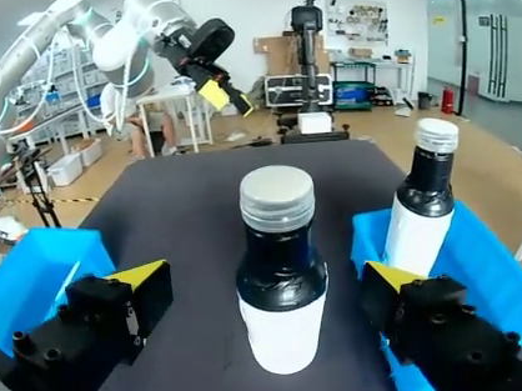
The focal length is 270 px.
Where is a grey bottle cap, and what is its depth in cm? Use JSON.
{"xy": [276, 194], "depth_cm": 13.0}
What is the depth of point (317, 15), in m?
2.175
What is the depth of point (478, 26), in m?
2.542
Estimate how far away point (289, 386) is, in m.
0.188
